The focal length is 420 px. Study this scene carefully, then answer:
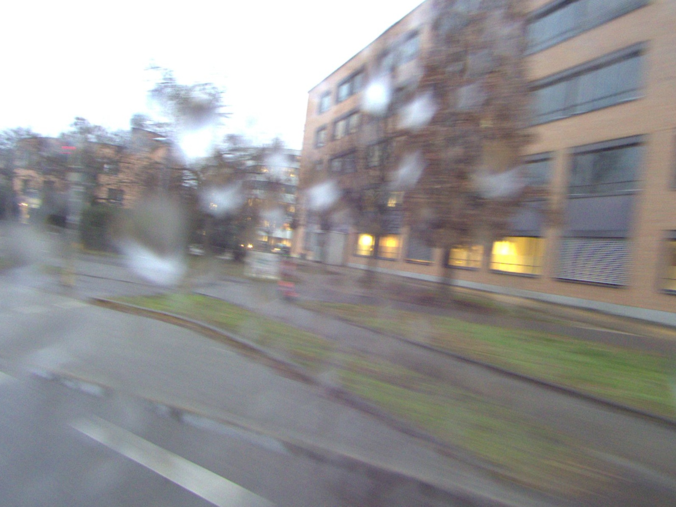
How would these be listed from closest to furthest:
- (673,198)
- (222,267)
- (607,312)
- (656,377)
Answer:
(656,377) < (673,198) < (607,312) < (222,267)

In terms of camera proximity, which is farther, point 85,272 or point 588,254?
point 588,254

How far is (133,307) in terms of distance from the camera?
25.4 feet

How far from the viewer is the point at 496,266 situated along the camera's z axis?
73.3 feet

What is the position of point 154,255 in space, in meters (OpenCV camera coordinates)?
(-6.35, 0.06, 14.27)

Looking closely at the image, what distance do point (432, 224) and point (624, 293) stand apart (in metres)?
8.19

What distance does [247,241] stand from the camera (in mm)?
22376

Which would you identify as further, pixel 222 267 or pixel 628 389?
pixel 222 267

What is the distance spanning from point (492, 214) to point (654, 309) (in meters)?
7.87

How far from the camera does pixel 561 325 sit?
12.2 meters

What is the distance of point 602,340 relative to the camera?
34.2 feet

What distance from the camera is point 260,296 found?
37.4ft

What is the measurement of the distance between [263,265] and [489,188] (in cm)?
807

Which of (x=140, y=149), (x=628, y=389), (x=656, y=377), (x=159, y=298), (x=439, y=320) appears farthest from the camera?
(x=140, y=149)

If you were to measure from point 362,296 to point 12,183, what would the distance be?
1084 inches

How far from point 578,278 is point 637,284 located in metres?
2.29

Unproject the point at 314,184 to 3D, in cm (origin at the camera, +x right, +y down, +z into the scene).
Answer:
(-130, -368, 2326)

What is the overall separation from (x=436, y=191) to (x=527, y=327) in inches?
190

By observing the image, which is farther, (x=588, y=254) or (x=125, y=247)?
(x=125, y=247)

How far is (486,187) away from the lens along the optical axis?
12.3 meters

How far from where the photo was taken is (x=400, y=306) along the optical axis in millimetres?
12877

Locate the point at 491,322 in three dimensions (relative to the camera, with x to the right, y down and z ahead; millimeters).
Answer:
(4233, 1841, 11610)

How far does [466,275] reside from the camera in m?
23.4
